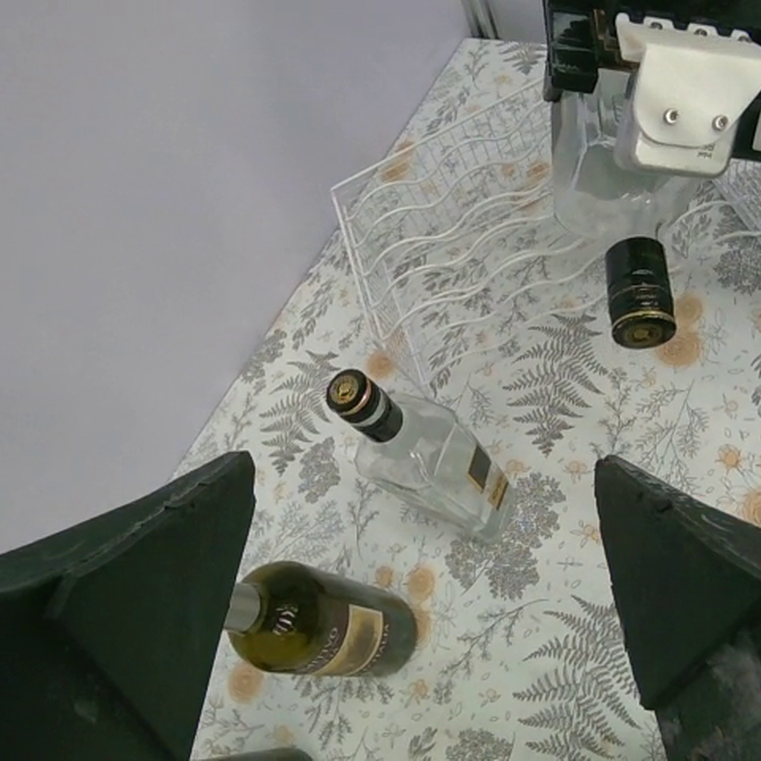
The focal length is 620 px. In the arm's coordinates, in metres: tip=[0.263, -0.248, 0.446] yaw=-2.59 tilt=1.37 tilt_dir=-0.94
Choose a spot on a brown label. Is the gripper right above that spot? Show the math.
Brown label: pixel (357, 630)
Where the gripper would land: (611, 642)
Offset right in the picture ≈ -0.168 m
Offset up in the picture ≈ 0.001 m
Picture right, in the arm's axes = (cos(yaw), sin(yaw)) = (cos(-2.59), sin(-2.59)) = (-0.852, -0.524)
Picture up, in the arm's axes = (-sin(yaw), cos(yaw)) = (0.524, -0.852)
Move = offset right × picture right + offset up × picture up = -0.168 × (-0.852, -0.524) + 0.001 × (0.524, -0.852) = (0.144, 0.087) m
Target = tip + move = (0.263, -0.248) + (0.144, 0.087) = (0.407, -0.161) m
Length of the move = √(0.144² + 0.087²) = 0.168 m
Lined up (within 0.02 m)? 0.168 ≥ 0.02, so no
